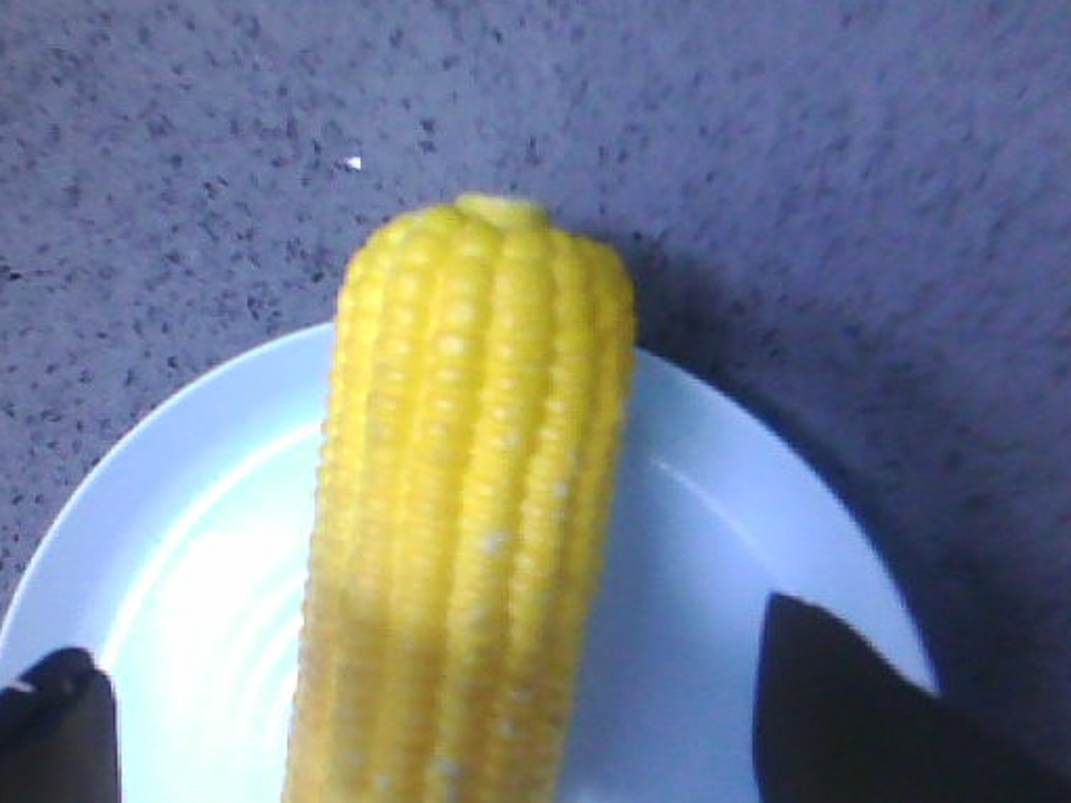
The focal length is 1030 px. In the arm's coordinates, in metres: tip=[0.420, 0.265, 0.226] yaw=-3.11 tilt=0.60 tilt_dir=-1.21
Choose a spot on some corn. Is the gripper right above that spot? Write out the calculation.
Corn: pixel (483, 361)
Spot straight below the gripper: (507, 697)
Error right in the image ≈ 0.002 m
Error up in the image ≈ 0.048 m
Image right, in the arm's axes = (cos(yaw), sin(yaw)) = (cos(-3.11), sin(-3.11)) = (-1.000, -0.032)
Image up, in the arm's axes = (-sin(yaw), cos(yaw)) = (0.032, -1.000)
Move = error right × image right + error up × image up = 0.002 × (-1.000, -0.032) + 0.048 × (0.032, -1.000) = (0.000, -0.048) m
New position = tip + move = (0.420, 0.265) + (0.000, -0.048) = (0.420, 0.217) m
Distance to move = √(0.000² + (-0.048)²) = 0.048 m
Lined up (within 0.02 m)? 0.048 ≥ 0.02, so no
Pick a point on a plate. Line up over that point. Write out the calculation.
Plate: pixel (166, 571)
Spot straight below the gripper: (507, 697)
Error right in the image ≈ -0.078 m
Error up in the image ≈ 0.024 m
Image right, in the arm's axes = (cos(yaw), sin(yaw)) = (cos(-3.11), sin(-3.11)) = (-1.000, -0.032)
Image up, in the arm's axes = (-sin(yaw), cos(yaw)) = (0.032, -1.000)
Move = error right × image right + error up × image up = -0.078 × (-1.000, -0.032) + 0.024 × (0.032, -1.000) = (0.079, -0.022) m
New position = tip + move = (0.420, 0.265) + (0.079, -0.022) = (0.499, 0.243) m
Distance to move = √(0.079² + (-0.022)²) = 0.082 m
Lined up to begin with (within 0.02 m)? 0.082 ≥ 0.02, so no
